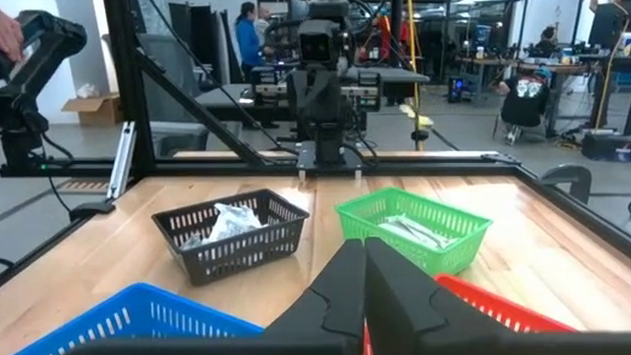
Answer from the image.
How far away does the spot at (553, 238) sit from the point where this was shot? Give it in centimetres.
approximately 51.2 centimetres
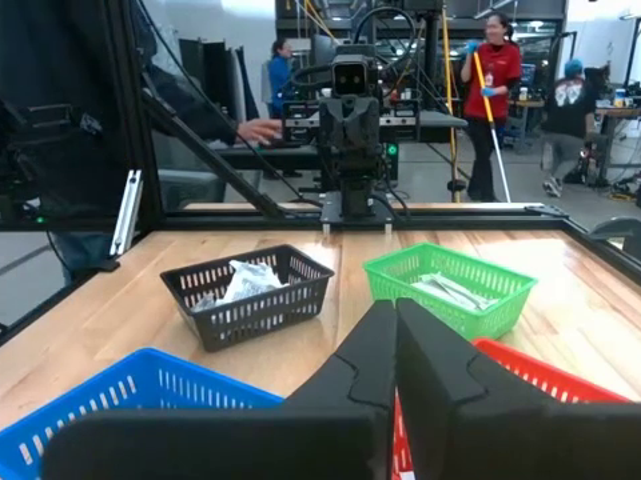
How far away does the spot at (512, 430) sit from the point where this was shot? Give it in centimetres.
approximately 4.4 centimetres
